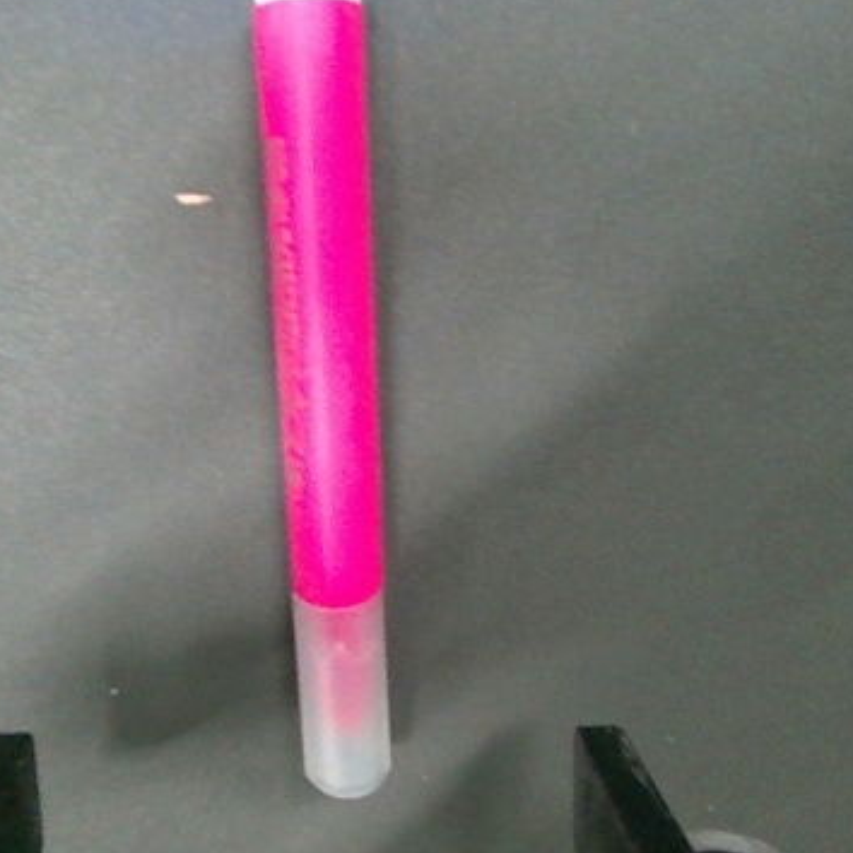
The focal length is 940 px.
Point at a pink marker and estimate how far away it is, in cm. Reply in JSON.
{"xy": [309, 18], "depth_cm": 13.5}
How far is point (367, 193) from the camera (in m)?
0.146
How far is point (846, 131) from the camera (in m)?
0.156
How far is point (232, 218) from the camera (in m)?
0.152
